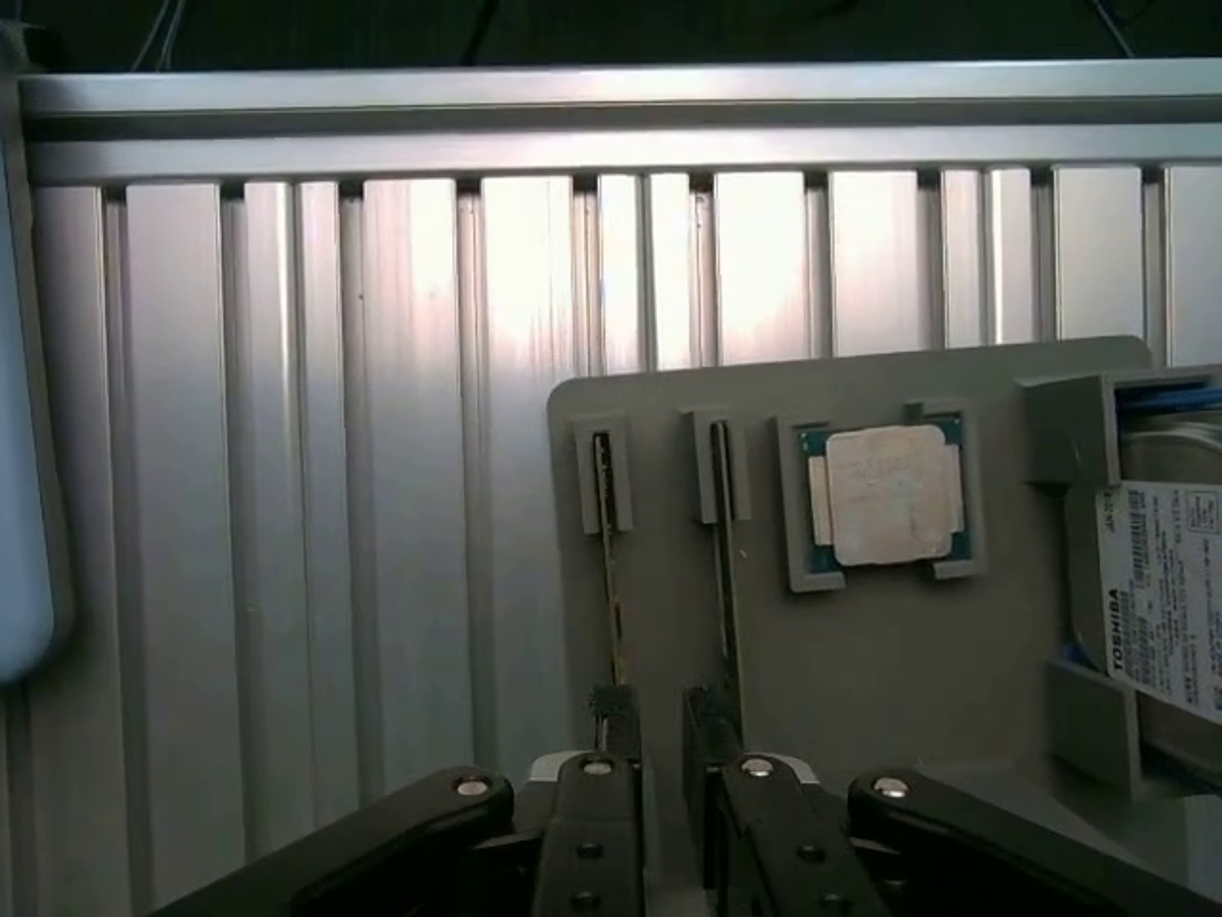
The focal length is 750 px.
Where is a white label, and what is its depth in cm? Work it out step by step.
Location: (1159, 530)
Opposite edges: (1158, 484), (1158, 696)
Span in pixels = 696 - 484 = 212 px
True span: about 6.1 cm
Distance = focal length * true span / span in pixels = 750 * 6.1 / 212 = 21.6 cm
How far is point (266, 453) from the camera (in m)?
0.255
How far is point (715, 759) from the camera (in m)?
0.111
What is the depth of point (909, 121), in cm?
26.1
